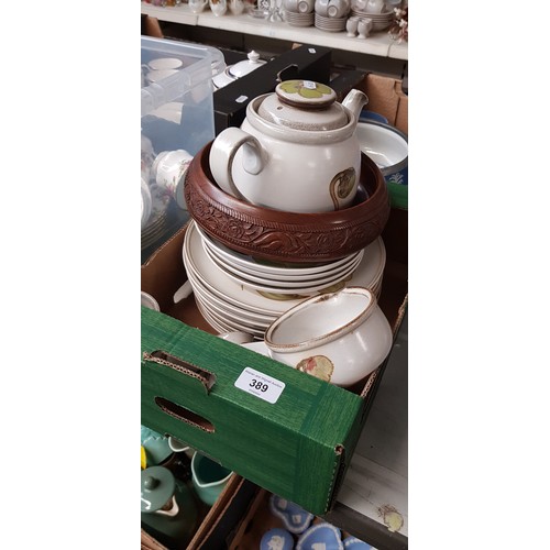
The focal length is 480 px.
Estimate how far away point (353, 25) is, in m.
1.89
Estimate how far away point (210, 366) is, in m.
0.48
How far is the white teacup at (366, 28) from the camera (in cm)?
186.1
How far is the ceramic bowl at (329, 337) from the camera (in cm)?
50.0
